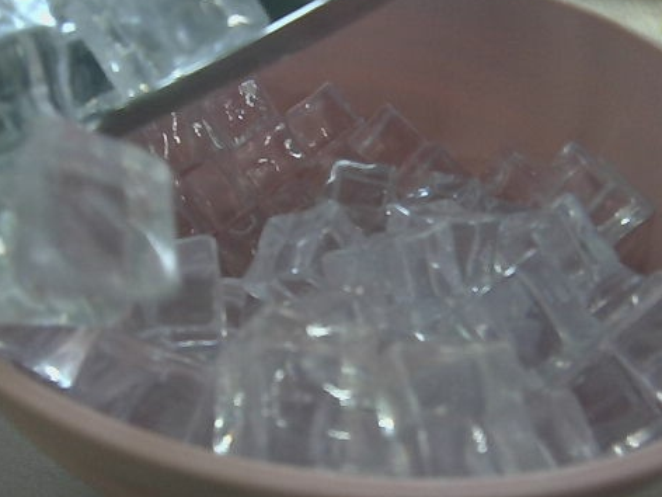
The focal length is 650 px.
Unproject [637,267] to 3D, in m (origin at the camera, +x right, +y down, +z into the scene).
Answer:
(0.083, 0.005, 0.180)

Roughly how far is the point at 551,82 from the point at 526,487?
0.154 meters

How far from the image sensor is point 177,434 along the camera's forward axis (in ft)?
0.372

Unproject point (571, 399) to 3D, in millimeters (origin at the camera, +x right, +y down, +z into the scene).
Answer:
(47, 30, 128)

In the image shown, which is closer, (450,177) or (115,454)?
(115,454)

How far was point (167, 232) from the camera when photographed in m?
0.124

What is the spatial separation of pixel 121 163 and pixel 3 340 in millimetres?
38

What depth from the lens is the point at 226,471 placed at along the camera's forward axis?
83 mm

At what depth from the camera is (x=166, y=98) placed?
0.416ft

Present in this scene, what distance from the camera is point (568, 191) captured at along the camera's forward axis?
20.2 cm

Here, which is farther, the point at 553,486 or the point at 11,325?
the point at 11,325

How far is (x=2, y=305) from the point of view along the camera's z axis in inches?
4.34

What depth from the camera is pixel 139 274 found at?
121mm

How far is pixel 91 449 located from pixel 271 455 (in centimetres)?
3.0

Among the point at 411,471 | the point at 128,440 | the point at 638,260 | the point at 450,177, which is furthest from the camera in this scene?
the point at 450,177

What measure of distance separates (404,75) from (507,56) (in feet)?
0.109

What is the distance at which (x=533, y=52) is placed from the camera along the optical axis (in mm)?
210

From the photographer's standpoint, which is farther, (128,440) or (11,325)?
(11,325)

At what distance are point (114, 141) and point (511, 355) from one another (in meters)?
0.089

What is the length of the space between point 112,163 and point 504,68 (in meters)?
0.141

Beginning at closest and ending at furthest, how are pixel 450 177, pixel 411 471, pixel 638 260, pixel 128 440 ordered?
pixel 128 440 < pixel 411 471 < pixel 638 260 < pixel 450 177

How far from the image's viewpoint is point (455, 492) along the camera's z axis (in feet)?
0.276

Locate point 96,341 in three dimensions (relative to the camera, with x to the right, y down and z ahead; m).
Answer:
(-0.043, 0.017, 0.116)
